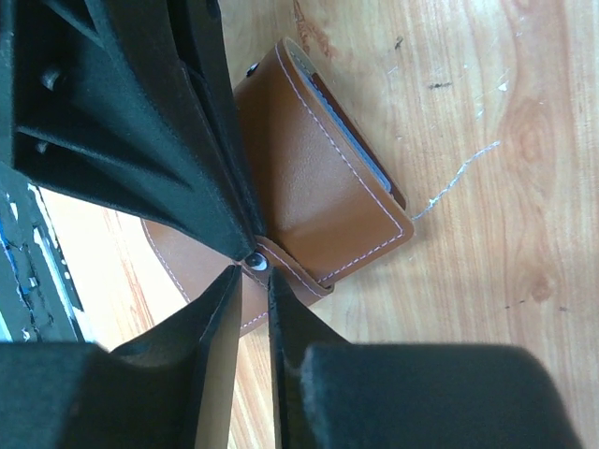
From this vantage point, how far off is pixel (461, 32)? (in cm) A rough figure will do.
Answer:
12
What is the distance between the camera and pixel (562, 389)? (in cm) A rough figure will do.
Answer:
14
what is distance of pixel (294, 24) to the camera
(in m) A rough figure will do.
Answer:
0.14
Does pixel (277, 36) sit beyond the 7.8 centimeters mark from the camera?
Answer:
Yep.
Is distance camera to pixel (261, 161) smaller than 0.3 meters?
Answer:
Yep.
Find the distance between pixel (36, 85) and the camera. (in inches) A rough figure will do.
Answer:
4
